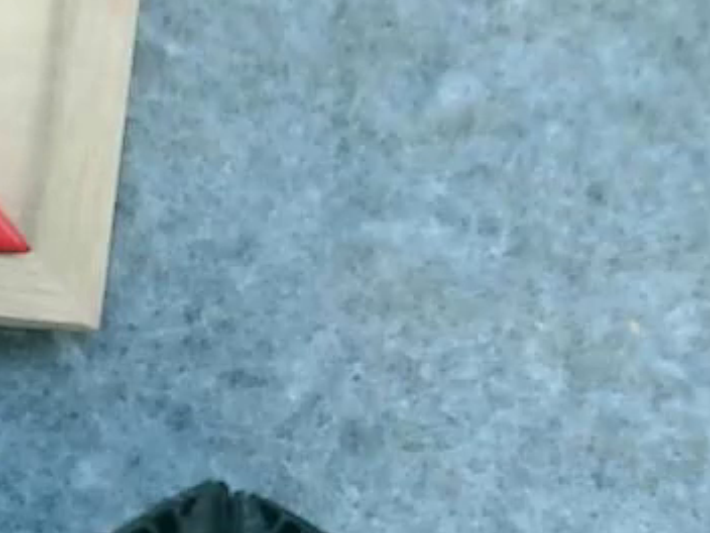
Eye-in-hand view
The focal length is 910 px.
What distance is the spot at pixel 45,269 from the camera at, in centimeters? ~13.1 centimeters.
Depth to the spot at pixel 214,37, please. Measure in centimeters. ~14.9 centimeters.
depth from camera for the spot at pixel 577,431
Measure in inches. ~5.5 inches.
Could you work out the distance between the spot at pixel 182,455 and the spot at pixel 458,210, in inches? ~2.3 inches.
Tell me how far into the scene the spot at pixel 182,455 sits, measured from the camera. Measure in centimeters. ~13.4 centimeters.
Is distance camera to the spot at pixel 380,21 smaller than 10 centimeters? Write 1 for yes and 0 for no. 0
